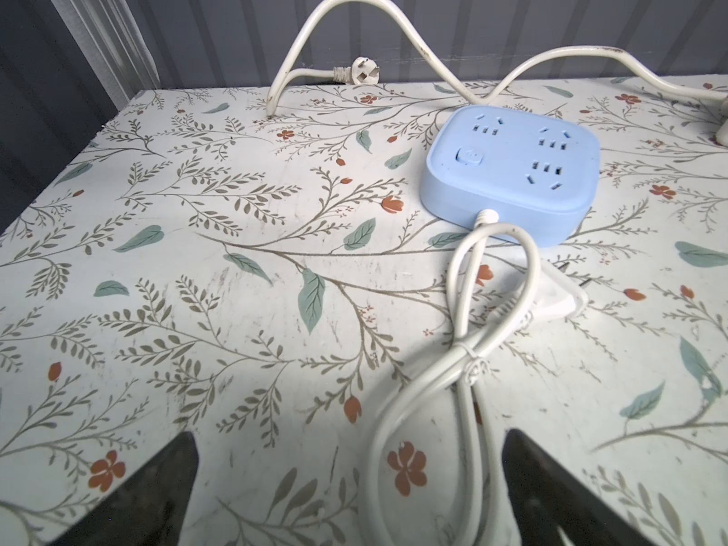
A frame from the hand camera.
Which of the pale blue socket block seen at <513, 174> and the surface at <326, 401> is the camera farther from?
My answer is the pale blue socket block seen at <513, 174>.
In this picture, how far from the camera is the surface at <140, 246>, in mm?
Close to 200 mm.
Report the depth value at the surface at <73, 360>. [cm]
Roughly 15.5 cm.
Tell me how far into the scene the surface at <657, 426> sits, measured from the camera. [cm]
13.7 cm.
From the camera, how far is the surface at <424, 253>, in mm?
I'd estimate 193 mm.
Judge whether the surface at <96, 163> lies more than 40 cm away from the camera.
No.
